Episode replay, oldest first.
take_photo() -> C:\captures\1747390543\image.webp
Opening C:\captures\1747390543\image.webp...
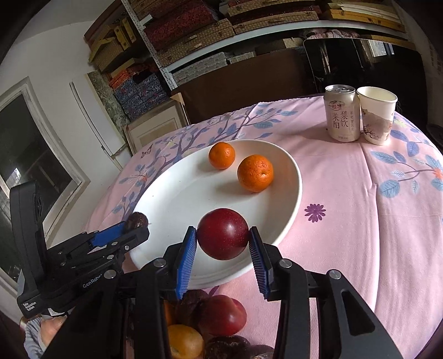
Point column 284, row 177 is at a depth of 0.20m.
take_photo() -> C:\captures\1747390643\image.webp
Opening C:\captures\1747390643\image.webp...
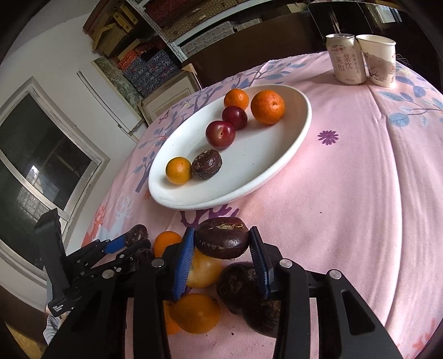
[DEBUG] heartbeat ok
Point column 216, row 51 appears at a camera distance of 0.84m.
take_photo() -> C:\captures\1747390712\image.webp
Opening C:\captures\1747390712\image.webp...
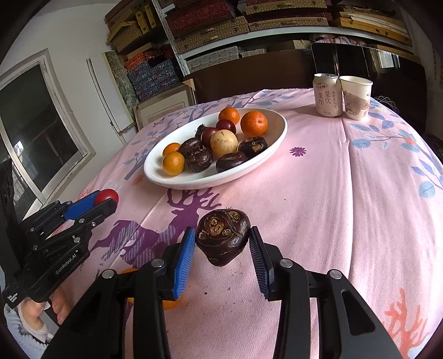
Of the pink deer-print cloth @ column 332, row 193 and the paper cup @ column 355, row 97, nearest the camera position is the pink deer-print cloth.
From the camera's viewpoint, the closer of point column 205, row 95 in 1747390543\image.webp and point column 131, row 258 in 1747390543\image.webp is point column 131, row 258 in 1747390543\image.webp.
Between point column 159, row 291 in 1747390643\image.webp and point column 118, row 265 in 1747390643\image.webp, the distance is 0.13m.
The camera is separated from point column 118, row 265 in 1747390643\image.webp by 0.15m.
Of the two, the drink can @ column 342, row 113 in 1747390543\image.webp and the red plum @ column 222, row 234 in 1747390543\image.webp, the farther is the drink can.
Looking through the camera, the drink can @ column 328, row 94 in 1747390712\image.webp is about 0.25m away.
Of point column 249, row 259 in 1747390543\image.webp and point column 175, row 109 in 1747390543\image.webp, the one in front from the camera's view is point column 249, row 259 in 1747390543\image.webp.
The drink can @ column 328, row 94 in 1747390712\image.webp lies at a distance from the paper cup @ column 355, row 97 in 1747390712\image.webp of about 0.06m.
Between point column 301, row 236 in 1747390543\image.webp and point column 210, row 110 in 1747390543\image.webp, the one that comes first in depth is point column 301, row 236 in 1747390543\image.webp.
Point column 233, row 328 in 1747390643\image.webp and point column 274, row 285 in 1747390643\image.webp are 0.08m apart.
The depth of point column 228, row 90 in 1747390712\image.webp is 1.05m.
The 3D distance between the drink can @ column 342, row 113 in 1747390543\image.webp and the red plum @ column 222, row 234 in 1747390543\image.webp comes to 0.25m.
